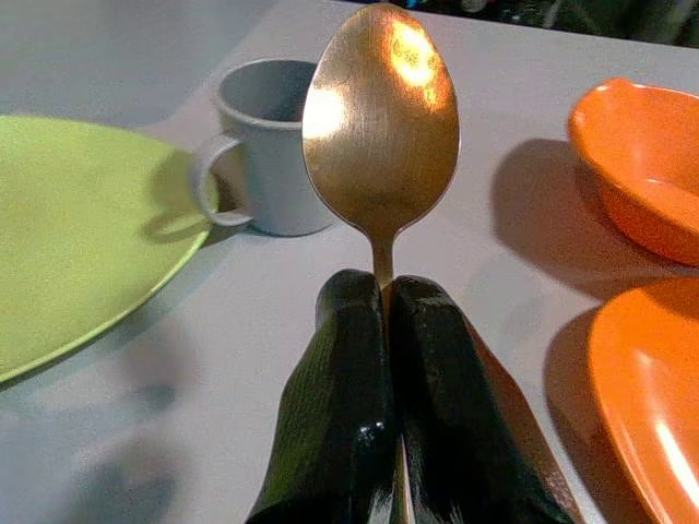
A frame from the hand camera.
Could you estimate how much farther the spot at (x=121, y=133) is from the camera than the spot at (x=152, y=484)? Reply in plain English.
It's 143 millimetres deeper.

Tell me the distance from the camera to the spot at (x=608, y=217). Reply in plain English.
About 297 millimetres from the camera.

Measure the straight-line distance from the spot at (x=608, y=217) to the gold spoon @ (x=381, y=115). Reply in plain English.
My estimate is 246 millimetres.

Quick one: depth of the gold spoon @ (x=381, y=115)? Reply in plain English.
Roughly 114 millimetres from the viewpoint.

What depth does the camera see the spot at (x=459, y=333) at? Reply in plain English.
Depth: 71 millimetres.

